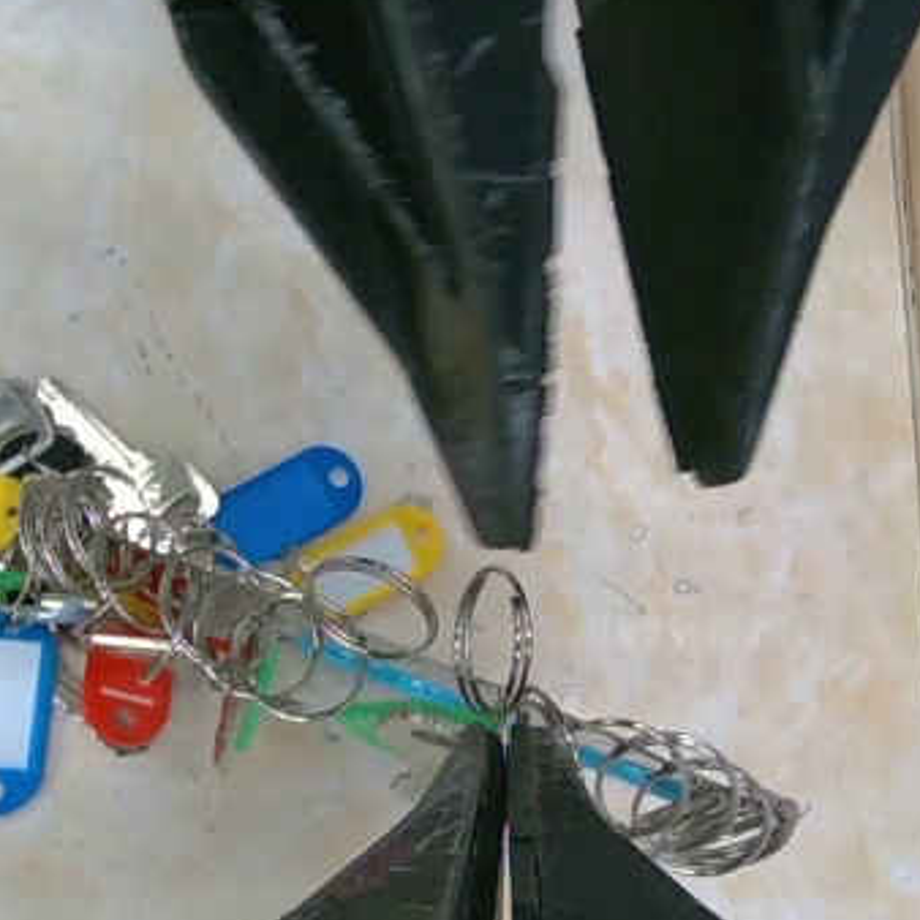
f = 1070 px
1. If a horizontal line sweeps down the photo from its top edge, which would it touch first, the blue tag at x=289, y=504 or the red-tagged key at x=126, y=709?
The blue tag
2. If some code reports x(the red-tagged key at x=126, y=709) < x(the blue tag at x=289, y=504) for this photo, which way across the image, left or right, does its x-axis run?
Right
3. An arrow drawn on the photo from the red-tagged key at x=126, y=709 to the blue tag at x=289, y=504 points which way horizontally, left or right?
Right
